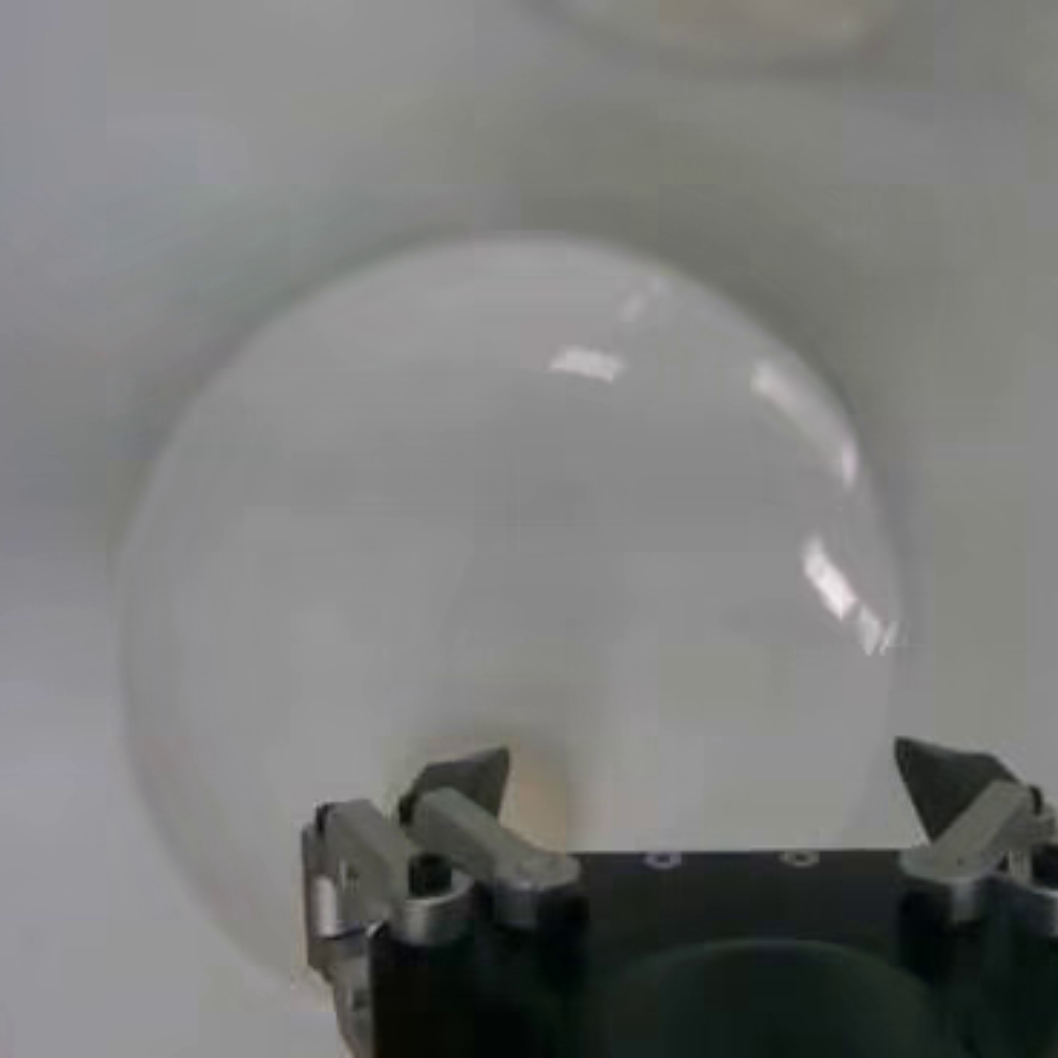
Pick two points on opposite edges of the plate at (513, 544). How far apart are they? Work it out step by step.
Physical size ≈ 30.1 cm
Edges: (122, 650), (874, 495)
Size in pixels = sqrt((874 - 122)^2 + (650 - 495)^2) = 768 px
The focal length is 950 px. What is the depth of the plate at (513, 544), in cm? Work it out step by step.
Distance = focal length * physical size / size in pixels = 950 * 30.1 / 768 = 37.2 cm
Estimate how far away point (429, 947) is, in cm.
14.2
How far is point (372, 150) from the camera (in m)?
0.363
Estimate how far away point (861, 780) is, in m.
0.437
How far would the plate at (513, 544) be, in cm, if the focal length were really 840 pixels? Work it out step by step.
Distance = focal length * physical size / size in pixels = 840 * 30.1 / 768 = 32.9 cm
